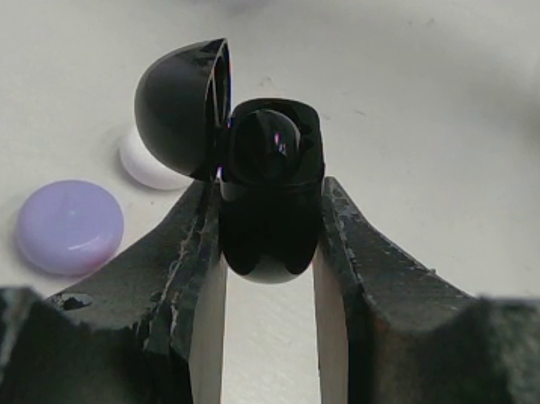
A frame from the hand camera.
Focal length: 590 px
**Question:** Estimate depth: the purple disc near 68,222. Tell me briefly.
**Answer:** Depth: 276mm.

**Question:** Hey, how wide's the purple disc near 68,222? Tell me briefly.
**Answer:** The purple disc near 68,222: about 47mm.

